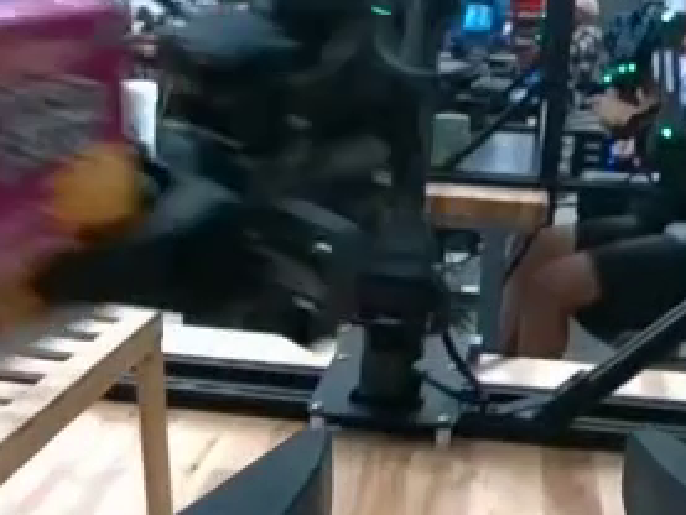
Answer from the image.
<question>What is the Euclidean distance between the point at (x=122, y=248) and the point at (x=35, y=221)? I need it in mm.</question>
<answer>37 millimeters</answer>
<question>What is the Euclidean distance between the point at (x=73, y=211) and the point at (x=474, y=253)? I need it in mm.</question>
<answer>1457 millimeters</answer>
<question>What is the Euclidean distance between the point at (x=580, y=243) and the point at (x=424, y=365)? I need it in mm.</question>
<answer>1315 millimeters</answer>
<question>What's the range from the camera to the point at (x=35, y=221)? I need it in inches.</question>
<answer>11.3 inches</answer>
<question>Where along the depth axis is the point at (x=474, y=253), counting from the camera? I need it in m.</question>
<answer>1.704 meters</answer>
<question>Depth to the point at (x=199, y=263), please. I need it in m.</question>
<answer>0.330 meters</answer>
